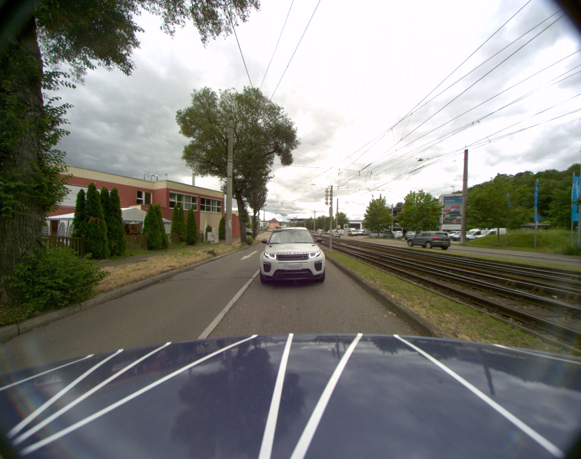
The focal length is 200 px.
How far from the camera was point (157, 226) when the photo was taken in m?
13.5

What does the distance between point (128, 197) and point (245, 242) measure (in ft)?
45.2

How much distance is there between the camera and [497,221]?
21.4 metres

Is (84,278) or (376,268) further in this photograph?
(376,268)

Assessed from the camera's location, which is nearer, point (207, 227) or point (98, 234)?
point (98, 234)

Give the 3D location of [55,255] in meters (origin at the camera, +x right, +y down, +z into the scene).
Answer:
(-5.16, 0.51, 4.45)

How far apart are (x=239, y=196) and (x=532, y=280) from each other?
19.7 m

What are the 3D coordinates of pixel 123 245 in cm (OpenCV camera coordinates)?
(-865, 70, 1048)

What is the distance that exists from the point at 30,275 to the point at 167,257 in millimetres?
7199

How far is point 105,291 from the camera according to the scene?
207 inches

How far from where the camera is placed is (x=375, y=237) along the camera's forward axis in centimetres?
4570

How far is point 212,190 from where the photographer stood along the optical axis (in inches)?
1125

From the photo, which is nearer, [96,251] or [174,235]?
[96,251]

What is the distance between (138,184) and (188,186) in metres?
5.06

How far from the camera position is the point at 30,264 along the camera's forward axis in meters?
3.72

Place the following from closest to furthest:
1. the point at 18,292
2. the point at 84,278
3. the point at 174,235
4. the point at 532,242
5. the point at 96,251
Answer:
the point at 18,292 < the point at 84,278 < the point at 96,251 < the point at 174,235 < the point at 532,242

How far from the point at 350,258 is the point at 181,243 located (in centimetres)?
1368

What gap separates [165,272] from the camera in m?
7.62

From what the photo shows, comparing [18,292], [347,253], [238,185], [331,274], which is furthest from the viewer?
[238,185]

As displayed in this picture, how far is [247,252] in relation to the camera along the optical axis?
645 inches

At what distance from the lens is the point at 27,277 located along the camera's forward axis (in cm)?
359

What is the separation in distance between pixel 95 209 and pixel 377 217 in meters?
45.6

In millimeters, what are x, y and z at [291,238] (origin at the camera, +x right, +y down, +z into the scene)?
(-10, 220, 7050)
